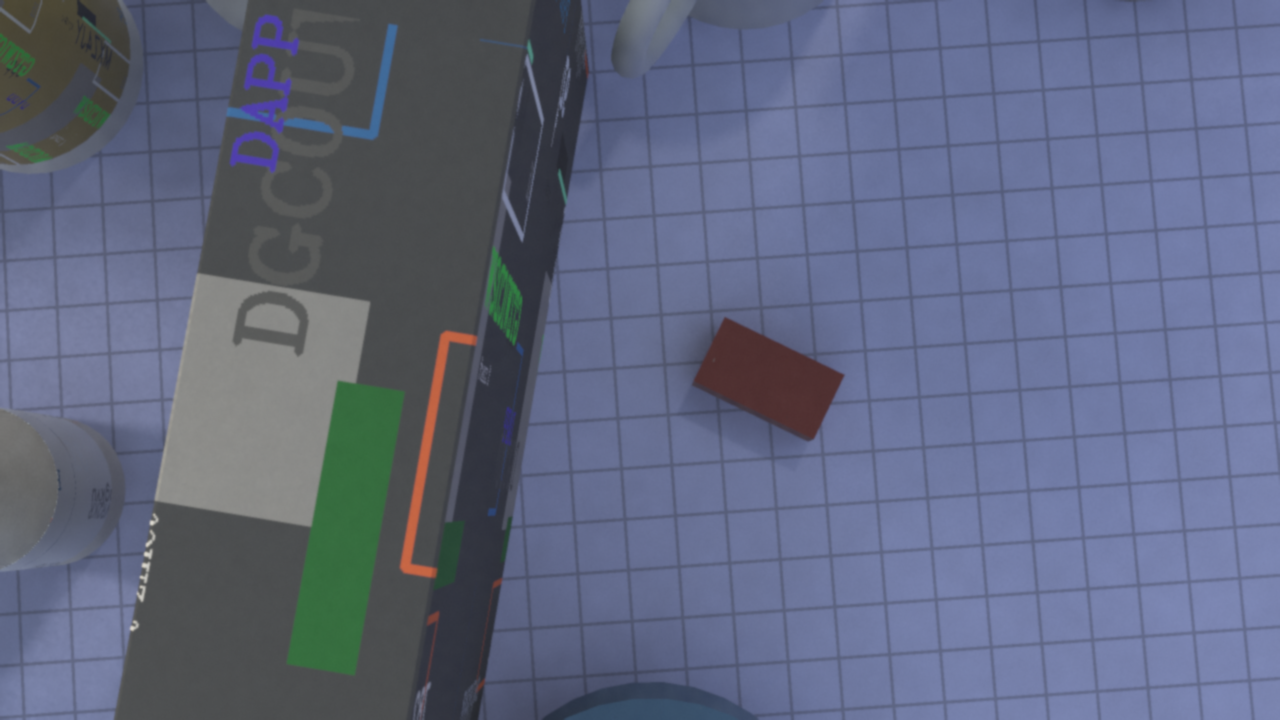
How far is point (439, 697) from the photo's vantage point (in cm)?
41.3

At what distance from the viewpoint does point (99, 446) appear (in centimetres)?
54.6

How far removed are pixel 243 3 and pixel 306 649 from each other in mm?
236

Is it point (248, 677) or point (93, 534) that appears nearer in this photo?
point (248, 677)

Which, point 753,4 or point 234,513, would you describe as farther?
point 753,4

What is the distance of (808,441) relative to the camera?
55.8 cm

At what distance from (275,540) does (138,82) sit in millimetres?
254

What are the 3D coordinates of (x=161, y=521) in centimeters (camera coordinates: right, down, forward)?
(-9.6, 3.2, 36.1)

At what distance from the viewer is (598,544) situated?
21.95 inches

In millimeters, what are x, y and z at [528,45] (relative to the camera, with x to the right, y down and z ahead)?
(-23, -65, 371)

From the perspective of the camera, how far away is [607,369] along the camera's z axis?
562mm

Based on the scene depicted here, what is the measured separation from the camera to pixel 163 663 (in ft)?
1.178

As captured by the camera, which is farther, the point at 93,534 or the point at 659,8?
the point at 93,534

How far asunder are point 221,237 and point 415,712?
0.342ft

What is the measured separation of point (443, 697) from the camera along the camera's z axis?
1.387 ft

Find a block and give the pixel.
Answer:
[768,380]

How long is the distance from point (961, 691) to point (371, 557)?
25.4 cm

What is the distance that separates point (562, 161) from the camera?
0.519 meters
